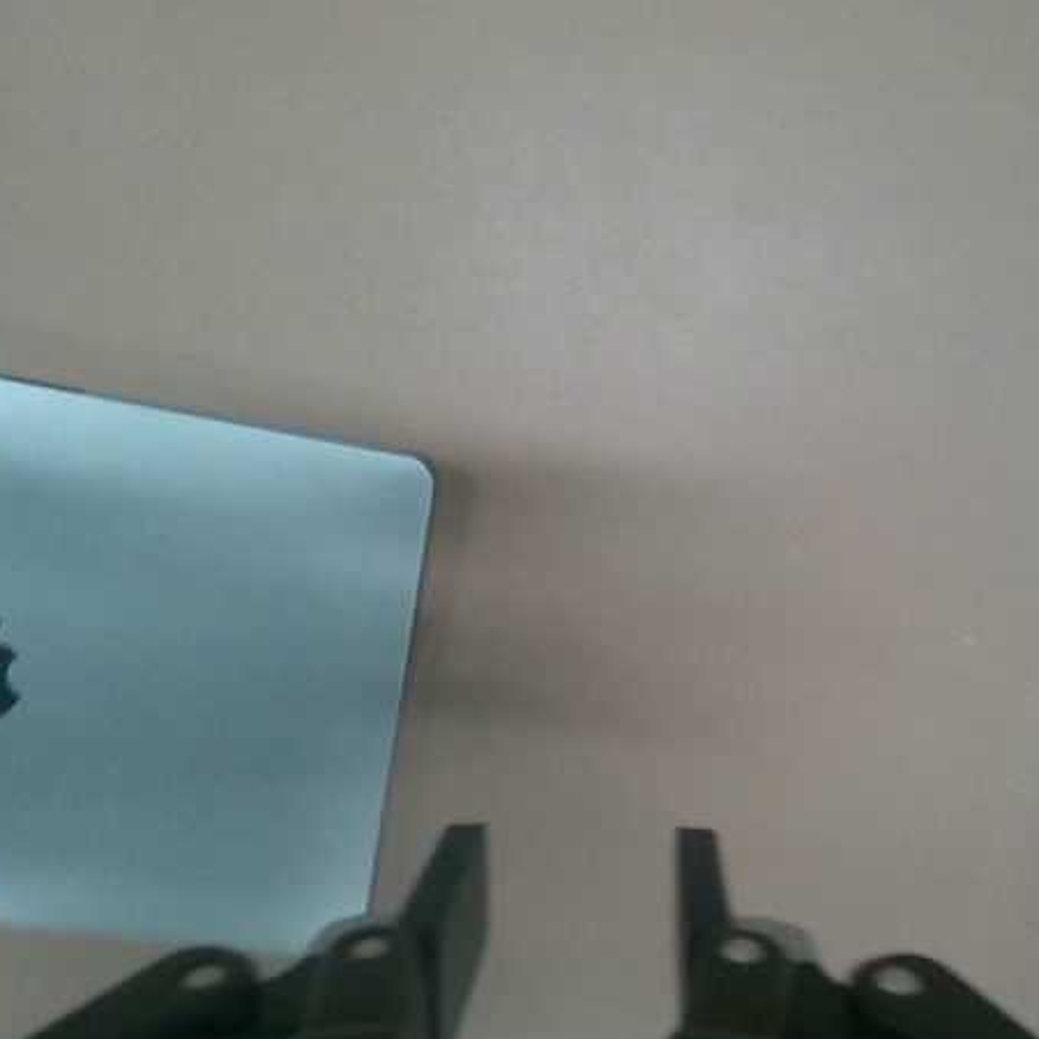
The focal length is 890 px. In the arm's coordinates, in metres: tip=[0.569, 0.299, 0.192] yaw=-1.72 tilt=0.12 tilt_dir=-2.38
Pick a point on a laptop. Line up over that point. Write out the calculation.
Laptop: pixel (160, 604)
Going straight down, the gripper lands at: (566, 617)
Offset right in the image ≈ -0.150 m
Offset up in the image ≈ 0.013 m
Image right, in the arm's axes = (cos(yaw), sin(yaw)) = (cos(-1.72), sin(-1.72)) = (-0.149, -0.989)
Image up, in the arm's axes = (-sin(yaw), cos(yaw)) = (0.989, -0.149)
Move = offset right · image right + offset up · image up = -0.150 · (-0.149, -0.989) + 0.013 · (0.989, -0.149) = (0.035, 0.146) m
Target = tip + move = (0.569, 0.299) + (0.035, 0.146) = (0.604, 0.445) m
Distance to move = √(0.035² + 0.146²) = 0.150 m
Lined up to begin with (within 0.02 m)? 0.150 ≥ 0.02, so no
